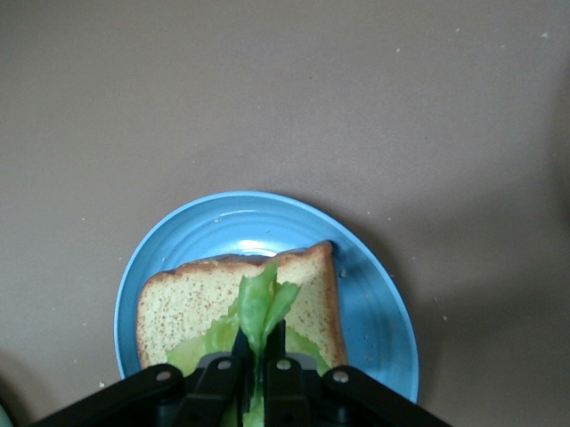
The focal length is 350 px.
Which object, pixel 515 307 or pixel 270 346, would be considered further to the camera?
pixel 515 307

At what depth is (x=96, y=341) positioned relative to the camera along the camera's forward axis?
286 millimetres

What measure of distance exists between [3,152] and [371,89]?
0.323m

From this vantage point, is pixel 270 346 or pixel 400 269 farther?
pixel 400 269

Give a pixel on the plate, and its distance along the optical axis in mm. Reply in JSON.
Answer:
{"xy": [374, 302], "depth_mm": 197}

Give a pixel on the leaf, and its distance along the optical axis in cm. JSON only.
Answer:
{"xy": [260, 312], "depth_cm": 14.5}

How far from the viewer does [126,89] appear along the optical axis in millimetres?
262

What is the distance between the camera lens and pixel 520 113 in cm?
18.2

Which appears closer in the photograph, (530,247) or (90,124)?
(530,247)

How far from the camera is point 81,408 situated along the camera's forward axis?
0.096 metres

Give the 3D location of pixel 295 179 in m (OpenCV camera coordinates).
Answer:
(0.005, -0.023, 0.224)

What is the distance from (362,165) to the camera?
0.210m

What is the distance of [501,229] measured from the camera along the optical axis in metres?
0.189

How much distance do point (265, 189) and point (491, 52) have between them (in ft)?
0.495

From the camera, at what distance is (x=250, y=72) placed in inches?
9.02

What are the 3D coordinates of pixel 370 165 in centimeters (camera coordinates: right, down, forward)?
(5.1, -3.0, 20.9)

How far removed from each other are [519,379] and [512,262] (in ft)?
0.216

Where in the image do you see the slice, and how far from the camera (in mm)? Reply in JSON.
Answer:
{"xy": [191, 302], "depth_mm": 224}

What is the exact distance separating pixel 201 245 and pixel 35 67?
0.219 m

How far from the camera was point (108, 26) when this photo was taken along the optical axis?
10.37 inches
